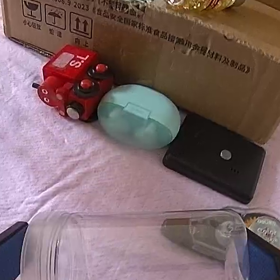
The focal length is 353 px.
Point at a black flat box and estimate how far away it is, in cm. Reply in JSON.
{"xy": [215, 162], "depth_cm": 24.1}
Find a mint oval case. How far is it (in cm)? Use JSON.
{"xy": [139, 116], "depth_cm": 23.9}
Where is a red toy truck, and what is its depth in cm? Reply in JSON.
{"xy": [73, 88], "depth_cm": 24.1}
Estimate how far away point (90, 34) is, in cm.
25.7
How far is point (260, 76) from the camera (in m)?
0.22
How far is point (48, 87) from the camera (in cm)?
24.2
